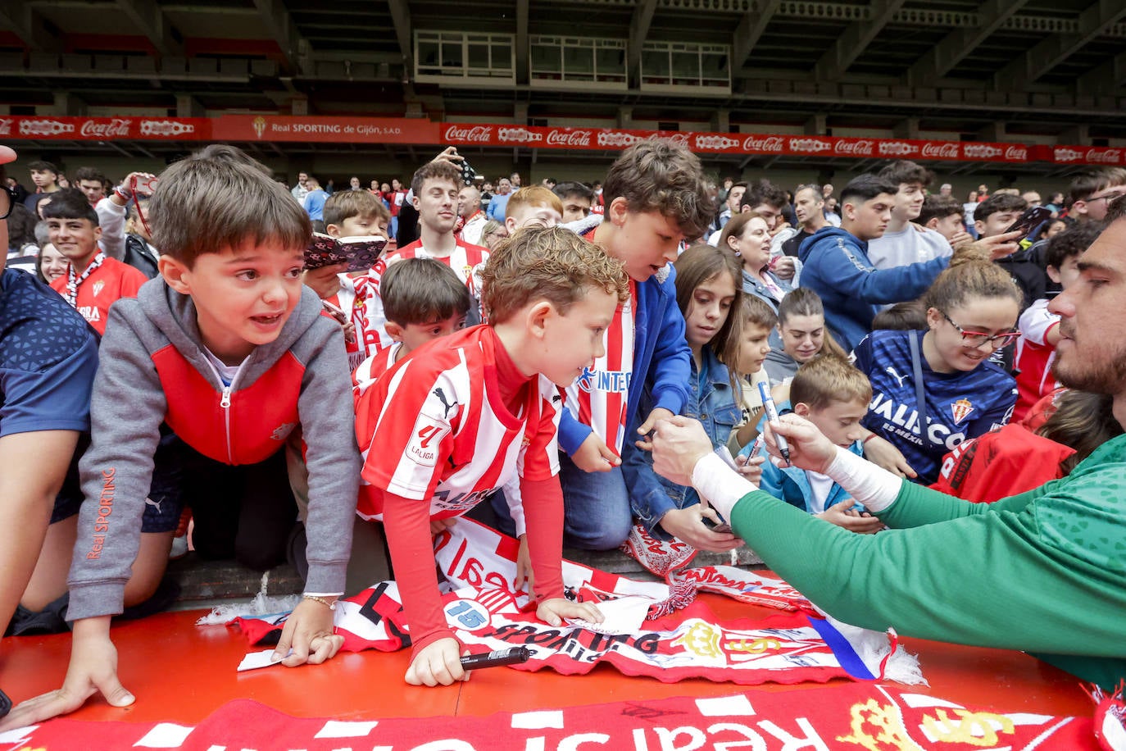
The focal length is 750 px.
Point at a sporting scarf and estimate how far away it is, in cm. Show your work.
Location: (626, 626)
Endpoints: (238, 621), (896, 654)
Apparent size = √((896 - 238)² + (654 - 621)²) = 659 px
True size ≈ 107.6 cm
Distance = focal length · true size / apparent size = 750 · 107.6 / 659 = 122.5 cm
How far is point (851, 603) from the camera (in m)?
0.953
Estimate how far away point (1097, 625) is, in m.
0.849
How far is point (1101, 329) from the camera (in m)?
0.958
